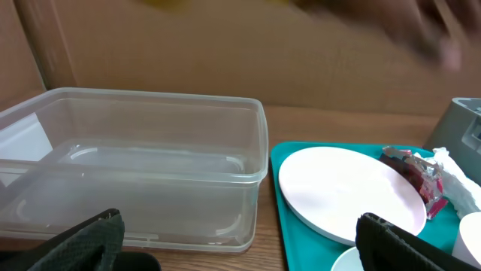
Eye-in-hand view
To drag the plate near 338,184 toward the middle of the image, which side of it do you hold, left or right?
=> Left.
If someone accidentally deleted half the image and the plate near 338,184 survived, which half went, left or right?
=> Left.
